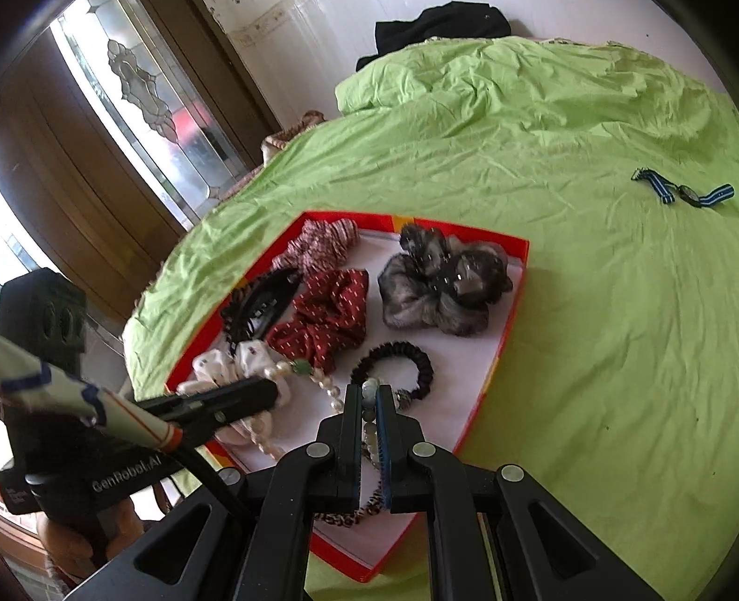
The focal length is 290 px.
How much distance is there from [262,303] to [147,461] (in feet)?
0.653

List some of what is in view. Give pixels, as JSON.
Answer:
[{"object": "pale bead strand", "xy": [370, 418]}, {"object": "striped watch", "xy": [685, 193]}]

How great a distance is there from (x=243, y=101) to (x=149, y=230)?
2.053 feet

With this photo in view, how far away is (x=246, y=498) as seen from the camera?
0.057 m

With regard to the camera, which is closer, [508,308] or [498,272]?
[498,272]

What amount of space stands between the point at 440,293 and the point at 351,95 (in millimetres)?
631

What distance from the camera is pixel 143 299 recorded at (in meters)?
0.454

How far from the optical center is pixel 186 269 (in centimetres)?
40.9

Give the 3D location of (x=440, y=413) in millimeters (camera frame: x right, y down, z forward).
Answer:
(45, 70, 167)

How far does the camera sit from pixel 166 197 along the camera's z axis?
0.767 m

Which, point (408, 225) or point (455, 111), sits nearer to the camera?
point (408, 225)

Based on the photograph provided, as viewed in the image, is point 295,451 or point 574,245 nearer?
point 295,451

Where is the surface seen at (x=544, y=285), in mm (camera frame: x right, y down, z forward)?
(144, -14, 205)

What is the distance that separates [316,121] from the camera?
690 mm

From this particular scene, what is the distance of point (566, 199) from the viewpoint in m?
0.252

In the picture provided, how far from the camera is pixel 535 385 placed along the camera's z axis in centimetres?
16.1

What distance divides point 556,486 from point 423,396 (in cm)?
10.6

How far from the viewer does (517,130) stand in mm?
381
